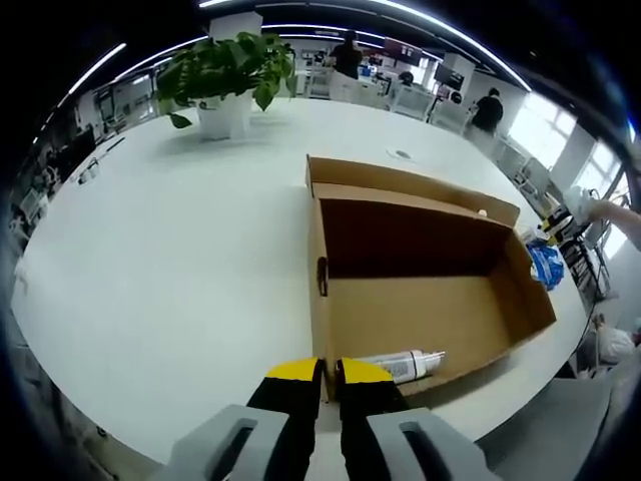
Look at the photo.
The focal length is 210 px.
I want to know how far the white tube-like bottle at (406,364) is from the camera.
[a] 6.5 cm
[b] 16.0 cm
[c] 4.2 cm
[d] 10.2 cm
b
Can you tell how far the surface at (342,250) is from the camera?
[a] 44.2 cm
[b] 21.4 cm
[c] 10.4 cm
b
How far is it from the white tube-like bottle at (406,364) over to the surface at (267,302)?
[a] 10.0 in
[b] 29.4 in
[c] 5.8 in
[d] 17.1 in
c
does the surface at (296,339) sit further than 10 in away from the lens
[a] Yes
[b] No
b
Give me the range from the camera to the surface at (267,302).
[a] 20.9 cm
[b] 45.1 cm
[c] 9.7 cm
a
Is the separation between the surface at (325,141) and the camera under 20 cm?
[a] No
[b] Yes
a
